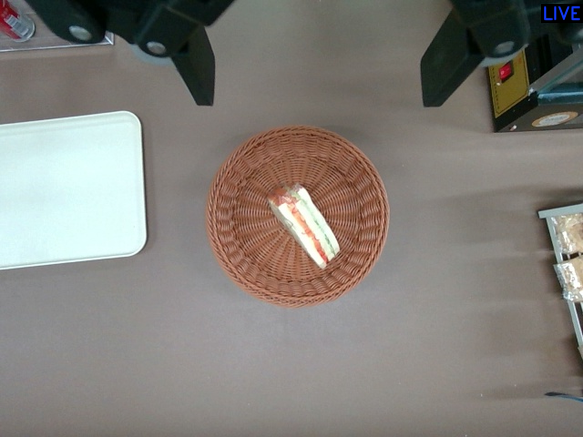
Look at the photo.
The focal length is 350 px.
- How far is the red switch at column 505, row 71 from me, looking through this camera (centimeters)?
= 58.4
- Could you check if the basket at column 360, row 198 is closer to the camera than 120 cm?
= yes
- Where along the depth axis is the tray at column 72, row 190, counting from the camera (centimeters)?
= 63.3
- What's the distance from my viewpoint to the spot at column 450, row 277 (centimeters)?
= 60.4
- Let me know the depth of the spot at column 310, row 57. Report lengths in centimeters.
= 65.8
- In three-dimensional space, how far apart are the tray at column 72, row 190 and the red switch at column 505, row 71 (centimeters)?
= 77.5
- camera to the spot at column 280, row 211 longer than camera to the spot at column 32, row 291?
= no
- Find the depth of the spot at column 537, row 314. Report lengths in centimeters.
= 59.4
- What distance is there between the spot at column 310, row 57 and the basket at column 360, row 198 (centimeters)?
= 28.2
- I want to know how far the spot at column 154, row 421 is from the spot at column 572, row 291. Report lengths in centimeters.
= 71.8
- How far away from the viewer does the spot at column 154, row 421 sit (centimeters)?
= 58.2
